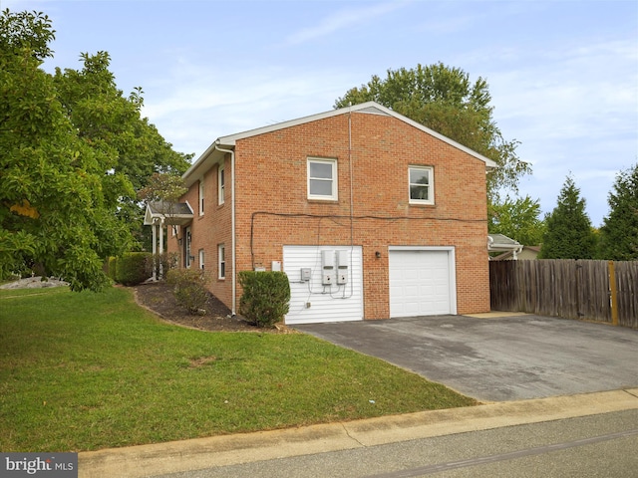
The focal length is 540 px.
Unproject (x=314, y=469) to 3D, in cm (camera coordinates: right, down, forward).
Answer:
(-4, 225, 524)

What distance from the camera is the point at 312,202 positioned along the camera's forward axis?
1527 cm

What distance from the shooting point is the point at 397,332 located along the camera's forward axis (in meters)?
13.3

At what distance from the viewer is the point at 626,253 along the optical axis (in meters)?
18.3

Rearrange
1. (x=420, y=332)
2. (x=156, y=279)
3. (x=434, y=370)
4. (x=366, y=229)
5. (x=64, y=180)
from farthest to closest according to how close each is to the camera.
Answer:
(x=156, y=279)
(x=366, y=229)
(x=420, y=332)
(x=434, y=370)
(x=64, y=180)

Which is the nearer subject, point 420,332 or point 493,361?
point 493,361

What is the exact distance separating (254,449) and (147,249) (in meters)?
34.9

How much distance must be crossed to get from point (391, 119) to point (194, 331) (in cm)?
903

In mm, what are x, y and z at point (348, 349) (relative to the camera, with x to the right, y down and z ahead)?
(586, 2197, 10703)

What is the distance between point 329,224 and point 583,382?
8244 mm

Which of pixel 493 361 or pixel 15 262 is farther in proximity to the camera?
pixel 493 361

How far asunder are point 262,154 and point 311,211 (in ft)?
6.87

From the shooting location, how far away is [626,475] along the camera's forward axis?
16.2ft

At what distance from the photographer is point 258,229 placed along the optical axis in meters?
14.6

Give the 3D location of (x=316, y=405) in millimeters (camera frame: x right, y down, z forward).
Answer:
(-33, 2203, 7082)

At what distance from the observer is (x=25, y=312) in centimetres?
1438

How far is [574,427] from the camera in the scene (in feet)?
21.7

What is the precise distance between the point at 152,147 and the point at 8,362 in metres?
29.1

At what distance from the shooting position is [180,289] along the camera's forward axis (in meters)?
13.7

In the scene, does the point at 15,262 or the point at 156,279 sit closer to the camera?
the point at 15,262

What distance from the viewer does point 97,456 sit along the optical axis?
551 centimetres

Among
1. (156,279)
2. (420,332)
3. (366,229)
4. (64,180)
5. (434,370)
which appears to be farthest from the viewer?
(156,279)

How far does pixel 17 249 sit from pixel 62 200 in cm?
80
